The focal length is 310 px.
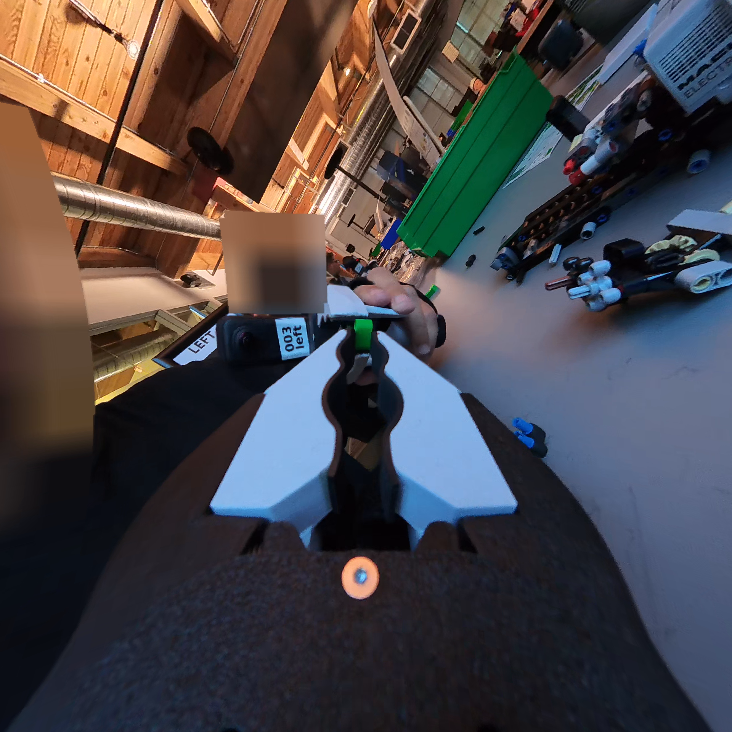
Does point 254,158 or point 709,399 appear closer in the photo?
point 709,399

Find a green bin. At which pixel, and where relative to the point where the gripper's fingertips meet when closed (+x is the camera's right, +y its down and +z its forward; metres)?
(475, 158), offset (0.176, -0.316, 0.338)

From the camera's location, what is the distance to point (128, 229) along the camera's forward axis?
139.81 inches

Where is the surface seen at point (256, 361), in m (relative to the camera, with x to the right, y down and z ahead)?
(-0.098, -0.004, 0.276)

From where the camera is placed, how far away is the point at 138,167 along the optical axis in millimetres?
3249

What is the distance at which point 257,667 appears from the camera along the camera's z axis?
0.041 metres

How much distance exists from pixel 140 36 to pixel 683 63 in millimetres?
4118

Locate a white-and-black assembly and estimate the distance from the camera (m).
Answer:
(633,269), 0.132 m

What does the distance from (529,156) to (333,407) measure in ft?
1.785

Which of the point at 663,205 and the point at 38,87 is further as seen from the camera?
the point at 38,87

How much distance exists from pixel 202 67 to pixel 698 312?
4.809m

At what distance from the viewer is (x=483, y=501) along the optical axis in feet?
0.213

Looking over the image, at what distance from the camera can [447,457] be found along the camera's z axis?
0.244 ft

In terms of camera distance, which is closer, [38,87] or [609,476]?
[609,476]

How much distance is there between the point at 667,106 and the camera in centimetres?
14.6

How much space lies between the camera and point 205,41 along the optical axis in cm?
311.9

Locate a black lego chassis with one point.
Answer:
(574, 214)

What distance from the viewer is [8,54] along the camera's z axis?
1.948 m

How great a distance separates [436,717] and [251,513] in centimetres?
4.3

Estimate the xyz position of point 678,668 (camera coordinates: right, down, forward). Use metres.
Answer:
(0.077, 0.075, 0.076)
